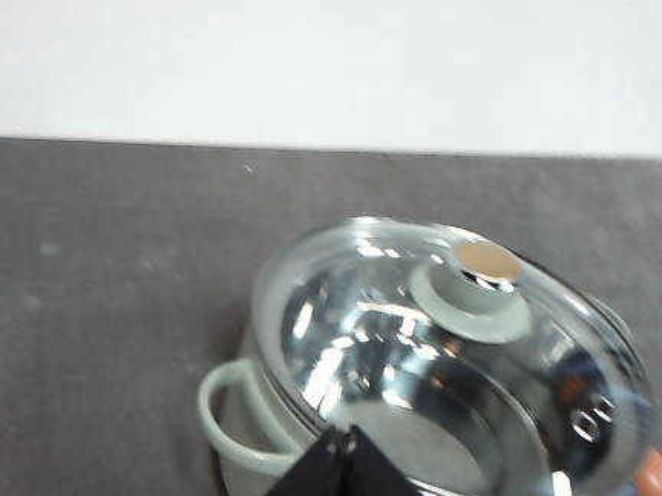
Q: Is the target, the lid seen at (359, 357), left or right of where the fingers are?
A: right
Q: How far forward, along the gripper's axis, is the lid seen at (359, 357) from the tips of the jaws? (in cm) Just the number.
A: 33.4
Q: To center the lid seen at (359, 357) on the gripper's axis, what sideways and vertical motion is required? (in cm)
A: 1.2 to the right; 13.3 down
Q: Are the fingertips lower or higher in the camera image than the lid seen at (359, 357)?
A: lower
